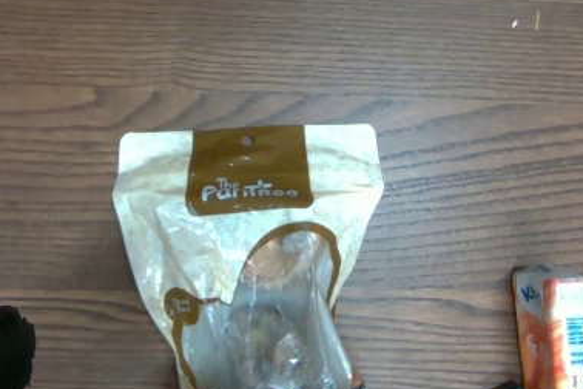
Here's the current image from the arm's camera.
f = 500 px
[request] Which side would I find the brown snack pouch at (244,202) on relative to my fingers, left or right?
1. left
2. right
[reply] 1
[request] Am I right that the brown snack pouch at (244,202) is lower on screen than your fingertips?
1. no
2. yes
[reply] 1
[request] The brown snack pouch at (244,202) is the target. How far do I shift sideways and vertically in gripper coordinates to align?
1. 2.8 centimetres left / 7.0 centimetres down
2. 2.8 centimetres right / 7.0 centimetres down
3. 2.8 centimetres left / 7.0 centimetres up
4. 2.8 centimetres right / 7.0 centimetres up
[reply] 1
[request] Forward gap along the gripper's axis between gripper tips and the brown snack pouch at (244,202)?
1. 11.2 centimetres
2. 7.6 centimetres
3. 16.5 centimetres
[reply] 3
